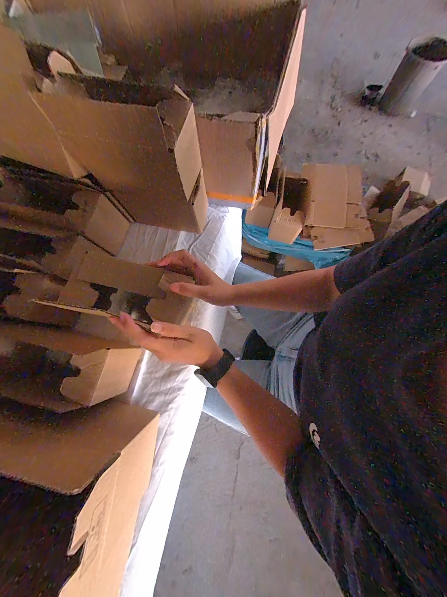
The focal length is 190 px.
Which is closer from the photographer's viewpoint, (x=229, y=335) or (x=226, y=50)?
(x=226, y=50)

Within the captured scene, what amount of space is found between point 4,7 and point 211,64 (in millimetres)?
452

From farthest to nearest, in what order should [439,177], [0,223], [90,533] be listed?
[439,177] → [0,223] → [90,533]

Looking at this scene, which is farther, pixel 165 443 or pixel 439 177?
pixel 439 177

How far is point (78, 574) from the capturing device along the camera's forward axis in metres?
0.20

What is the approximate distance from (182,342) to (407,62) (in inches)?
92.47

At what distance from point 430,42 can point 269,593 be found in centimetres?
324.1

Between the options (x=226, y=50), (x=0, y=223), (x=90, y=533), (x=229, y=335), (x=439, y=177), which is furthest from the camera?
(x=439, y=177)

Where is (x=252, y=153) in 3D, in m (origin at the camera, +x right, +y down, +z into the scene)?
(0.054, -0.273, 0.363)

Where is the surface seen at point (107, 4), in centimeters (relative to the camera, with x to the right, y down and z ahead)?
(-28.0, -70.9, 46.6)

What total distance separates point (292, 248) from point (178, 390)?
67.7 centimetres

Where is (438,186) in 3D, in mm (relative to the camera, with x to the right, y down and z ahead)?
(1444, -748, 1296)

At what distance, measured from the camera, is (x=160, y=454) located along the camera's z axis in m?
0.40

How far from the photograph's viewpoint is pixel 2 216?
0.36 m

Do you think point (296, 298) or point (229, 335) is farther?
point (229, 335)

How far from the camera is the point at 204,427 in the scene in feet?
3.30

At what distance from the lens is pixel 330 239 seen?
2.276 feet

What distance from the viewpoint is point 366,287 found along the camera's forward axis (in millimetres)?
313

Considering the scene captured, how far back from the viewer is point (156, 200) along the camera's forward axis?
0.40m

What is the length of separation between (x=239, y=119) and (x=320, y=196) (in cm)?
51.4

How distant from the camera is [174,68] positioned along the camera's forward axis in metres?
0.55

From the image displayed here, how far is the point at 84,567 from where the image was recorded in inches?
8.06

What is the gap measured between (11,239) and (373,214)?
1.05 meters
